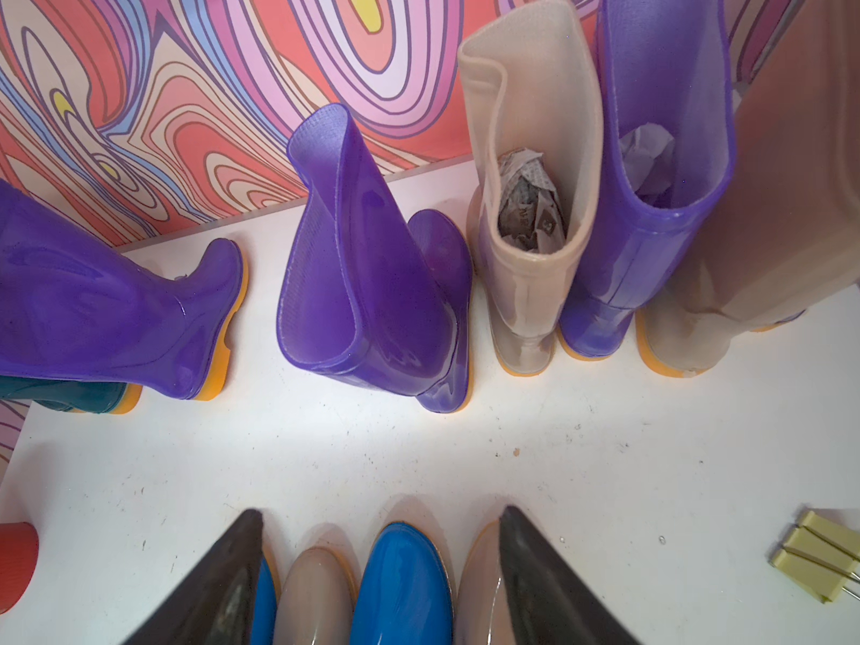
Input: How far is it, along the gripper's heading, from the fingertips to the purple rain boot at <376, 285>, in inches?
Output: 5 in.
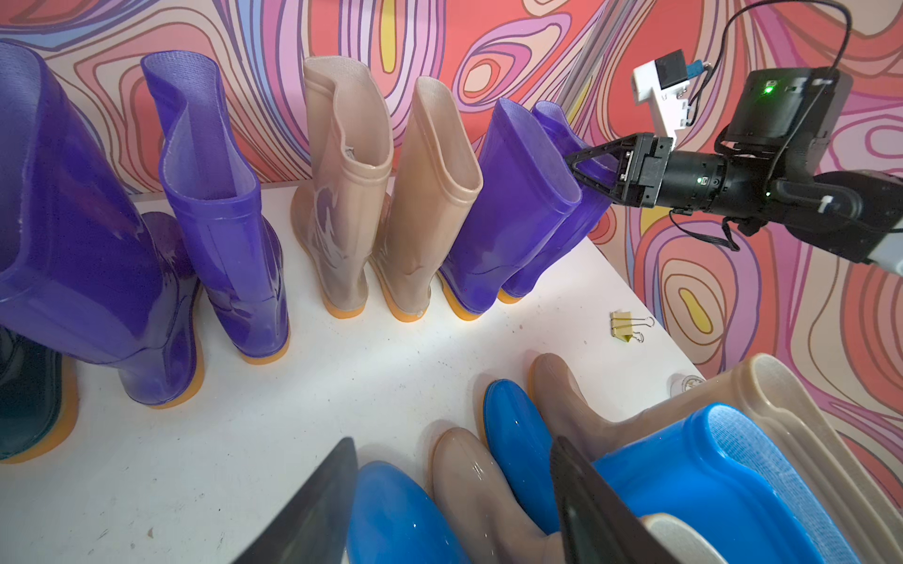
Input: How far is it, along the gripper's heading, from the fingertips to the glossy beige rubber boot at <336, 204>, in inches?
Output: 9 in.
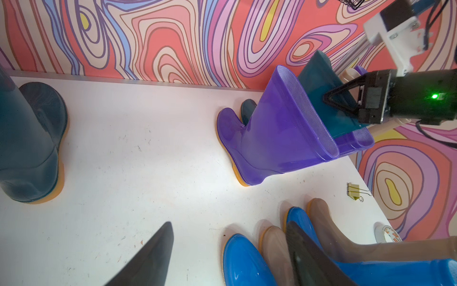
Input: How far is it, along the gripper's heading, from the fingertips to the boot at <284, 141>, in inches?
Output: 8 in.
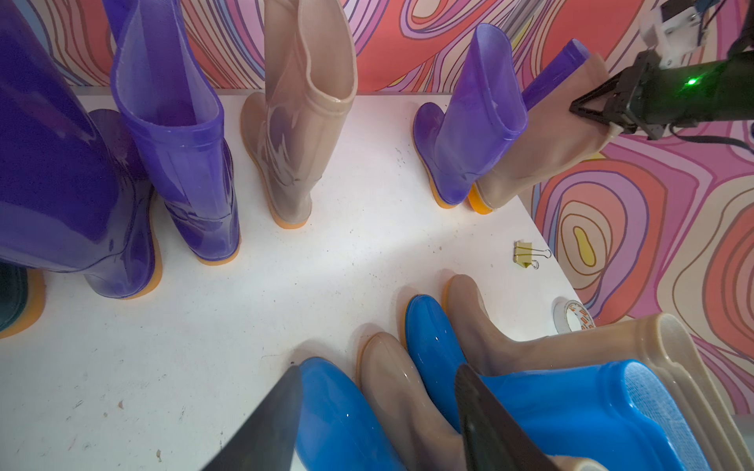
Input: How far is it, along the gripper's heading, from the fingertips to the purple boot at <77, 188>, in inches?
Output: 4 in.
